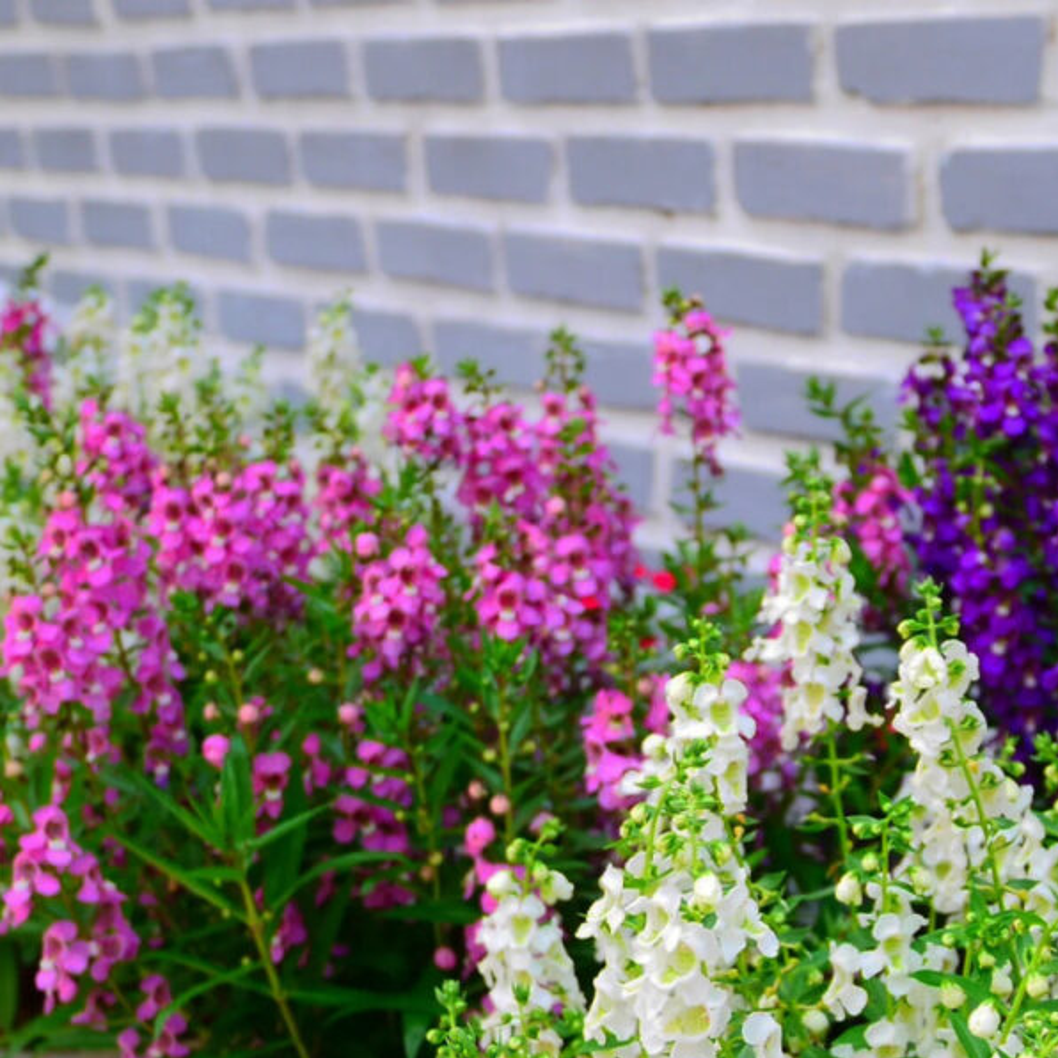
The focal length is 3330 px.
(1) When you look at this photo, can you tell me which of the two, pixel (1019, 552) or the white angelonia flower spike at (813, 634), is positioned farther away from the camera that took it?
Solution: pixel (1019, 552)
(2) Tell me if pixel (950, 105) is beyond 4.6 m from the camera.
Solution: no
